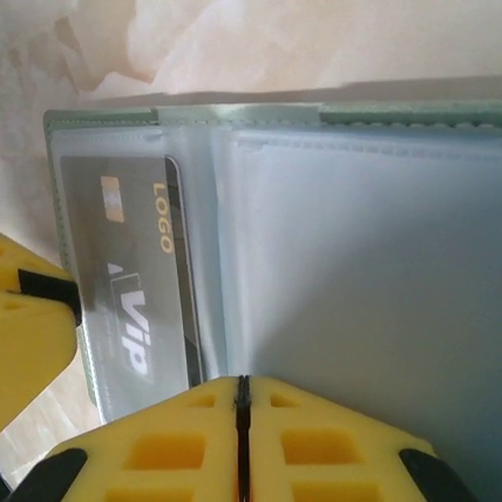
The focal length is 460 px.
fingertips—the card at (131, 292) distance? 45 millimetres
